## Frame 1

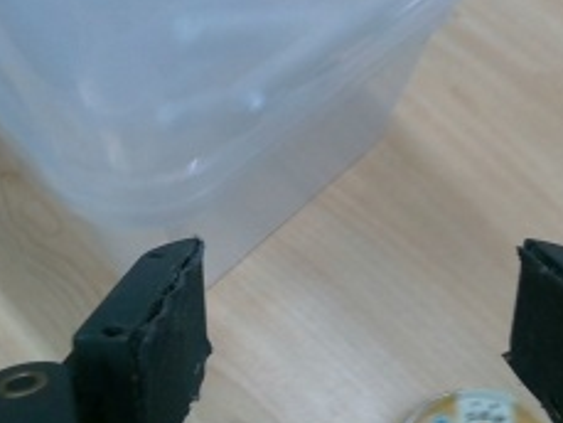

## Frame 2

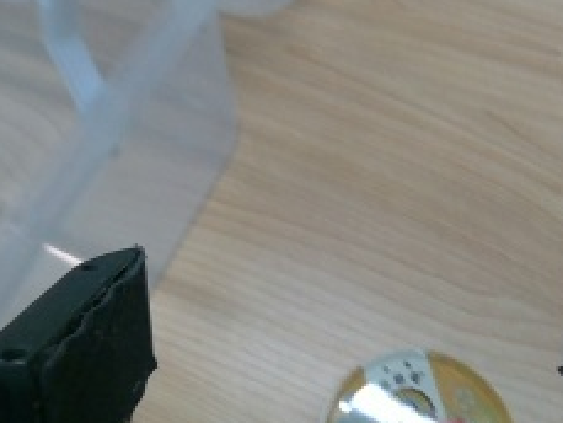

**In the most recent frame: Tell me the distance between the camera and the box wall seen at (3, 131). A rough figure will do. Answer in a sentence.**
It's roughly 0.29 m from the lens.

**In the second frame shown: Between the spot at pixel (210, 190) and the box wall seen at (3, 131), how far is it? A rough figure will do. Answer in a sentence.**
It's about 0.12 m.

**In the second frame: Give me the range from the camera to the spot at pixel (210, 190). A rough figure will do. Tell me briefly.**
Close to 0.26 m.

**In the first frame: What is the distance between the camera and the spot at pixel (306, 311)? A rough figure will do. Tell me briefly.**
Around 0.25 m.

